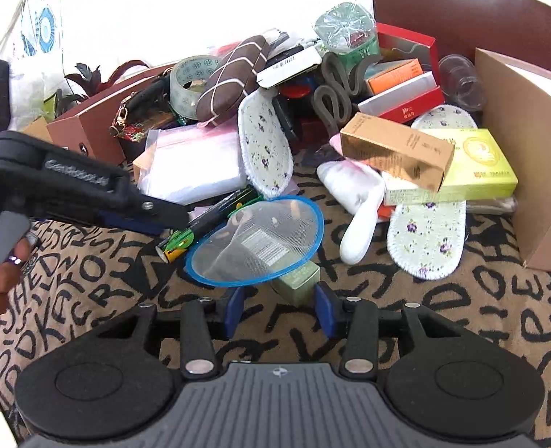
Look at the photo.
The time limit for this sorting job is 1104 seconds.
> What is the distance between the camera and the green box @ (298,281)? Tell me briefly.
The green box @ (298,281) appears at a camera distance of 14.0 cm.
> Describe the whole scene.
A pile of small household items, including boxes, scissors, a roll of tape and patterned fabric pieces, sits on a brown surface with dark spots. A black two-jawed gripper reaches in from the bottom edge, near a clear oval piece with a blue rim. Another black device comes in from the left, and an open cardboard box stands on the right.
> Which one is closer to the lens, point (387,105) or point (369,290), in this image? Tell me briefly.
Comparing point (387,105) and point (369,290), the smaller distance from the camera belongs to point (369,290).
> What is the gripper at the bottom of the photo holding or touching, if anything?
Its blue-tipped jaws are around or against a small greenish block, partly under the clear piece with the blue rim.
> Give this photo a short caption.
Gripper over a cluttered patterned surface
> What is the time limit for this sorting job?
The time limit is 1104 seconds.
